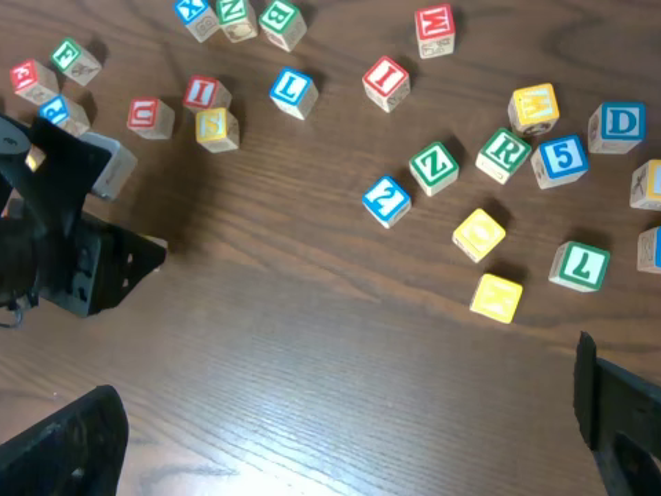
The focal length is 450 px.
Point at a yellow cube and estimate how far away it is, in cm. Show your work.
Position in the image: (479, 233)
Edges: (462, 250), (493, 219)
Apparent span = sqrt((493 - 462)^2 + (250 - 219)^2) = 44 px
True span ≈ 3.4 cm
Depth = focal length * true span / apparent span = 450 * 3.4 / 44 = 34.8 cm
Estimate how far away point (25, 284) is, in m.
0.300
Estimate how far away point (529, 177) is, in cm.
37.7
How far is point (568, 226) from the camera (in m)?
0.365
